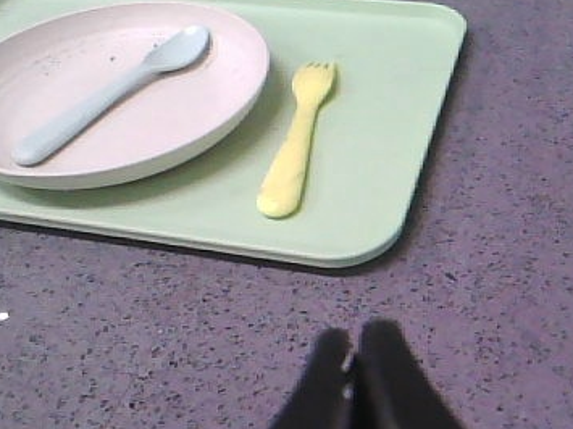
In this photo, does point (87, 387) lie less than 16cm from the point the shot was taken from?
(A) No
(B) Yes
Answer: (A) No
As seen in the photo, which lies farther from the camera: point (165, 100) or point (173, 304)?
(A) point (165, 100)
(B) point (173, 304)
Answer: (A) point (165, 100)
Does point (154, 421) appear closer to the camera than point (431, 224) in this picture?
(A) Yes
(B) No
Answer: (A) Yes
